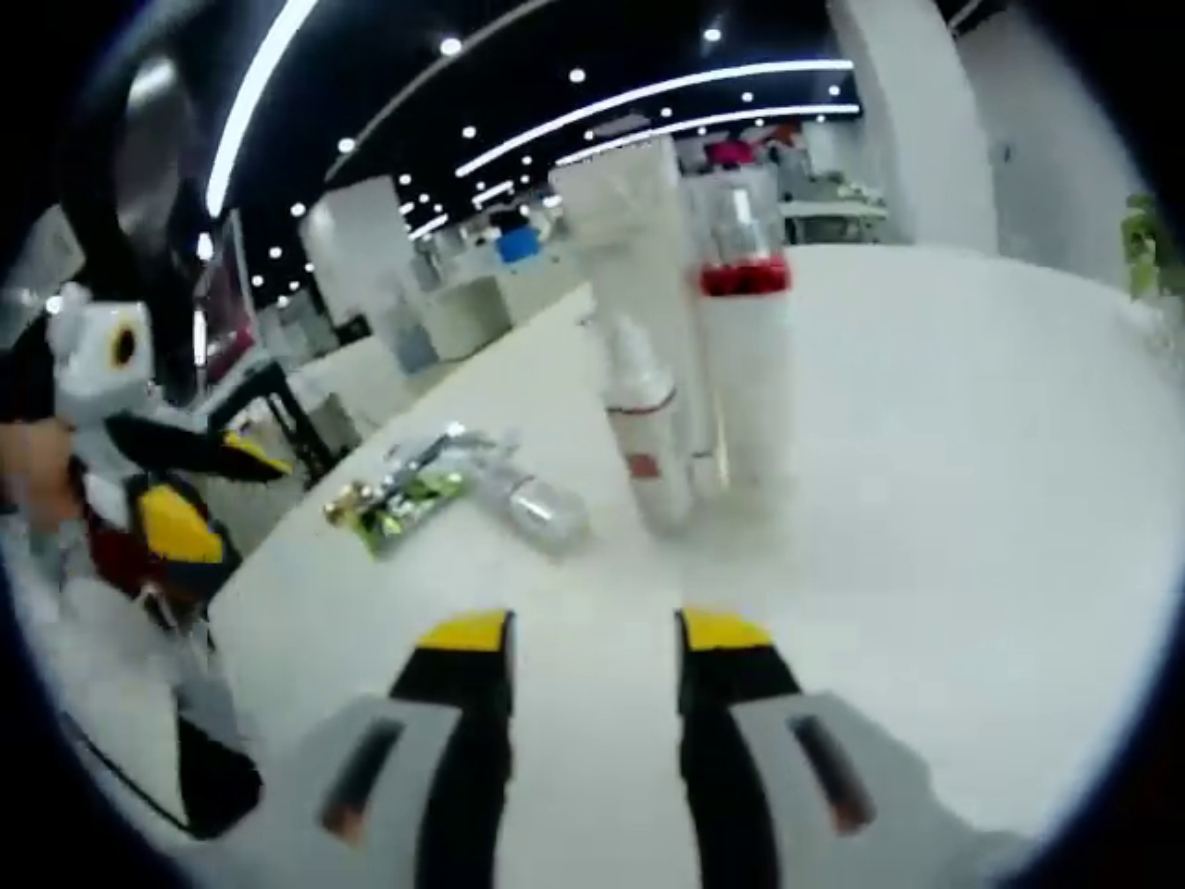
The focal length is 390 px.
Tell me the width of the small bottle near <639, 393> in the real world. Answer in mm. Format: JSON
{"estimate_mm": 28}

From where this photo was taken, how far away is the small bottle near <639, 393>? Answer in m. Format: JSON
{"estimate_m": 0.153}

